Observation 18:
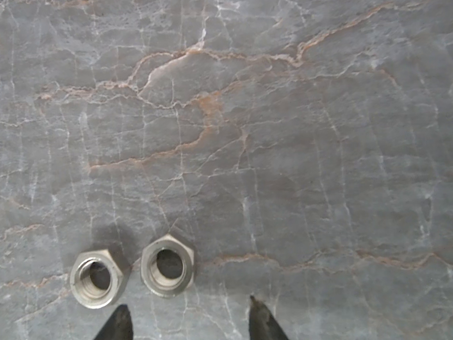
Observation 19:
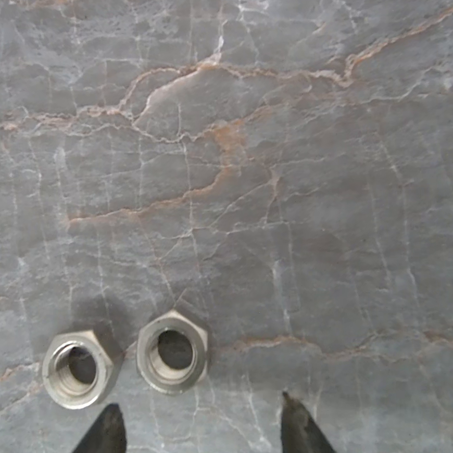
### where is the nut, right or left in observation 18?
left

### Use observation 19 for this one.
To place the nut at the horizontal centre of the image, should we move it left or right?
right

